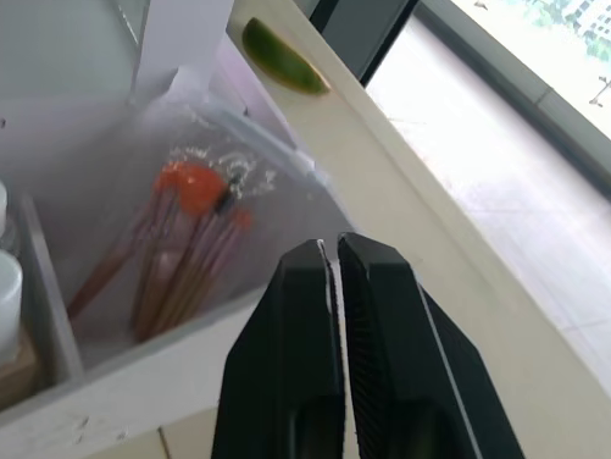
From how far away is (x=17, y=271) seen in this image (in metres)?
0.160

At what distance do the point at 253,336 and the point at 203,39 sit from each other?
193 millimetres

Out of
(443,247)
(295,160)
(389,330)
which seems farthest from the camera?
(443,247)

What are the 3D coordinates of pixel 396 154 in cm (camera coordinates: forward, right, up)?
(61.0, 11.4, 9.6)

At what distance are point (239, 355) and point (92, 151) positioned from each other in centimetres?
20.4

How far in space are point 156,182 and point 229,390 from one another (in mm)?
203

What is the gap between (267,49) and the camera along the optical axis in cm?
60.0

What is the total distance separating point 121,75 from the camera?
0.239 metres

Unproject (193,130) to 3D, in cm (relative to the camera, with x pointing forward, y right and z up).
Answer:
(25.0, -6.0, 5.3)

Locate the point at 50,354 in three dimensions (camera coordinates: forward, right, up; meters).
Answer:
(0.194, -0.105, -0.051)

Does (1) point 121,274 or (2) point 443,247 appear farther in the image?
(2) point 443,247

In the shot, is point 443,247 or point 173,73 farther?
point 443,247

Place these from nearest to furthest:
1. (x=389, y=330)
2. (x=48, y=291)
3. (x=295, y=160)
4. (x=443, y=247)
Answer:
(x=389, y=330) < (x=48, y=291) < (x=295, y=160) < (x=443, y=247)

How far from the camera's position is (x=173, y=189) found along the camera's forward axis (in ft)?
0.820

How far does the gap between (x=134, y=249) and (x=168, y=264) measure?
2.0cm

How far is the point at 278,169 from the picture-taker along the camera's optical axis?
0.815 ft

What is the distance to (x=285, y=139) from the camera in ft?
0.851

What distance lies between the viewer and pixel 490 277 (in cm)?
52.4

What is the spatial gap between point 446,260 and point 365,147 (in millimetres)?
171

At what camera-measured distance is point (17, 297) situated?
0.531ft

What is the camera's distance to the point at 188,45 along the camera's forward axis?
0.733 ft

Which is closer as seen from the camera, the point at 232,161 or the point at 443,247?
the point at 232,161

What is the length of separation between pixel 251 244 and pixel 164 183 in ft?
0.185
